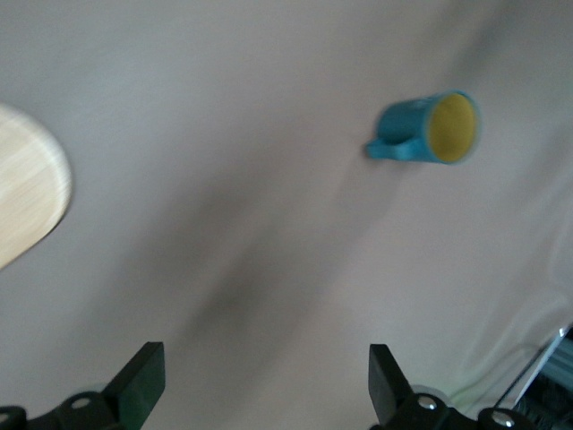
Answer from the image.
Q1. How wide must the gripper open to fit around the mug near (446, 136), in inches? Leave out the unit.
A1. 2.7

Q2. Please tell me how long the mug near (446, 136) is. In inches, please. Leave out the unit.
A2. 4.4

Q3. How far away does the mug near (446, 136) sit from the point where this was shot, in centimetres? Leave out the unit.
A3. 42.0

